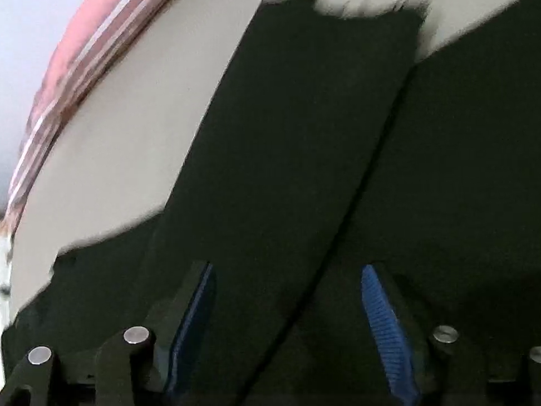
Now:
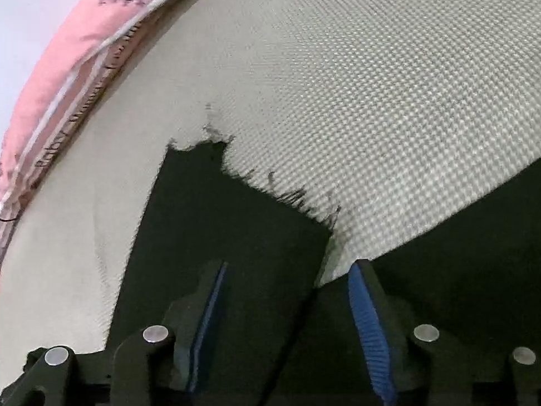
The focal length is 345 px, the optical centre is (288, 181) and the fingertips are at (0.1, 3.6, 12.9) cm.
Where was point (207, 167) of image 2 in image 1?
[297, 20]
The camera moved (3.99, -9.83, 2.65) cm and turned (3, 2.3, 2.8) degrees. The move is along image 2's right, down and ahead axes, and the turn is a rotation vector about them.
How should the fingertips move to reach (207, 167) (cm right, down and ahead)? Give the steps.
Match in image 1: (297, 20)
Lens distortion: too large to triangulate
Depth ~ 19.8 cm
Right of the camera = (x - centre x) * depth / focal length = (207 - 288) * 19.8 / 345 = -4.6 cm
Down from the camera = (y - centre y) * depth / focal length = (167 - 181) * 19.8 / 345 = -0.8 cm
From the fingertips = (right, down, depth) - fingertips = (-4.6, -0.8, 19.8) - (0.1, 3.6, 12.9) = (-4.7, -4.4, 6.9) cm
Between the fingers? no
